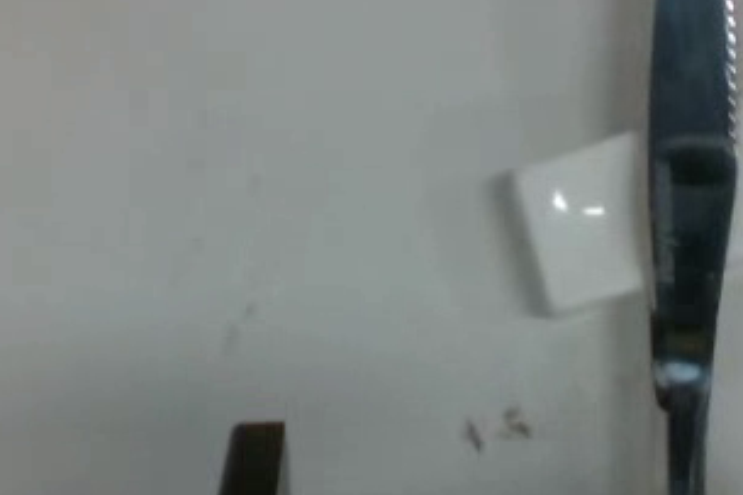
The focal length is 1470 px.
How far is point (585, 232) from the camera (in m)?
0.293
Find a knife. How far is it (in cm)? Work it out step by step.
Position in the image: (695, 28)
Edge pixels: (651, 231), (727, 231)
Apparent span = 727 - 651 = 76 px
Actual span ~ 1.4 cm
Distance = focal length * actual span / apparent span = 1470 * 1.4 / 76 = 27.1 cm
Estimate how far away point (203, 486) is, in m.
0.316
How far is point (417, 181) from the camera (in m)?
0.310
